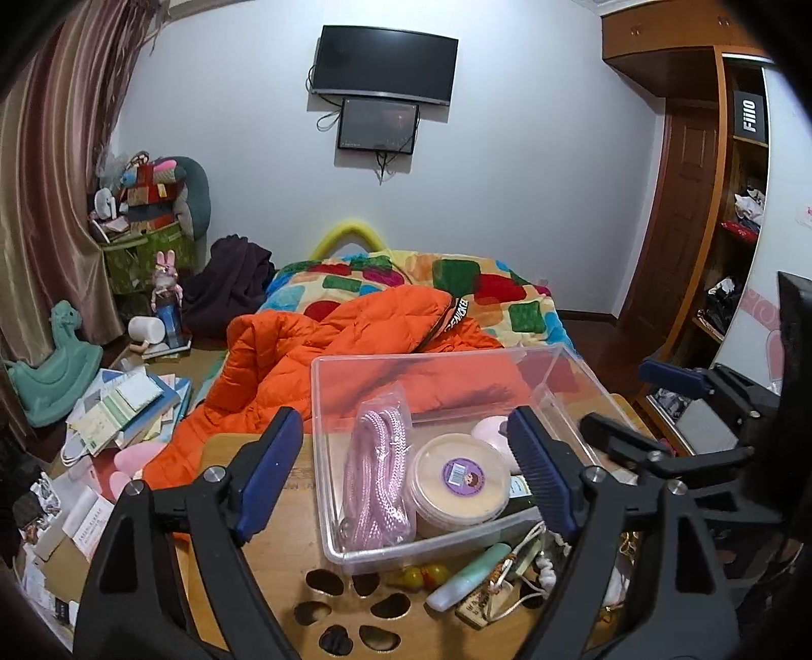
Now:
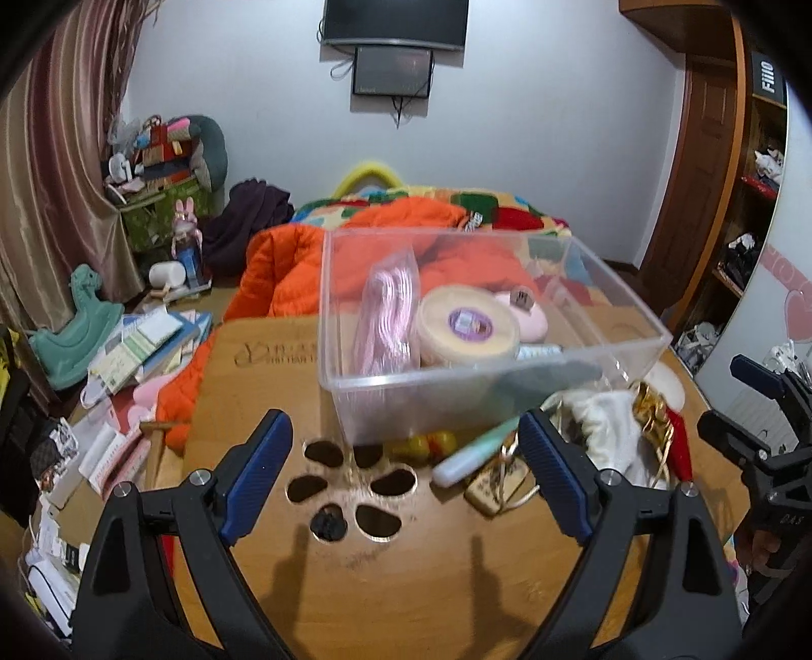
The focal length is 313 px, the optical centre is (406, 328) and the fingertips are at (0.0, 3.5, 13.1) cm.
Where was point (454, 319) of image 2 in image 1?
[447, 472]
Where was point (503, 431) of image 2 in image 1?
[490, 561]
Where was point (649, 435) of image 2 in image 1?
[626, 552]
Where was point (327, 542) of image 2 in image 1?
[335, 655]
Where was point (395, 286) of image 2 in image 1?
[387, 435]
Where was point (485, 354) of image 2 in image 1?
[476, 512]
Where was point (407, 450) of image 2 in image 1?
[402, 582]
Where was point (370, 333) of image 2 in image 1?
[366, 488]
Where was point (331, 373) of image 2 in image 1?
[333, 540]
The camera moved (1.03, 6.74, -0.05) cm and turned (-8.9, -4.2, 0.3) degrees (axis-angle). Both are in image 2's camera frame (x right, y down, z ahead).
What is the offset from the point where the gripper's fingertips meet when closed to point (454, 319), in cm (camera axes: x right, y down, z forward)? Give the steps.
In image 1: (447, 472)
Lens distortion: too large to triangulate
Depth ≈ 18.9 cm
Right of the camera = (x - centre x) × depth / focal length = (454 - 406) × 18.9 / 313 = 2.9 cm
Down from the camera = (y - centre y) × depth / focal length = (319 - 328) × 18.9 / 313 = -0.5 cm
From the fingertips = (right, down, depth) - fingertips = (2.9, -0.5, 18.9) - (0.0, 3.5, 13.1) = (2.9, -4.0, 5.8) cm
Between the fingers? no
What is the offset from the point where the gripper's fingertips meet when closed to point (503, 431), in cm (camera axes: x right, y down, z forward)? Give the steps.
In image 1: (490, 561)
Lens distortion: too large to triangulate
Depth ≈ 18.2 cm
Right of the camera ≈ 6.1 cm
Down from the camera ≈ 6.5 cm
From the fingertips = (right, down, depth) - fingertips = (6.1, 6.5, 18.2) - (0.0, 3.5, 13.1) = (6.1, 3.0, 5.1) cm
Between the fingers? no
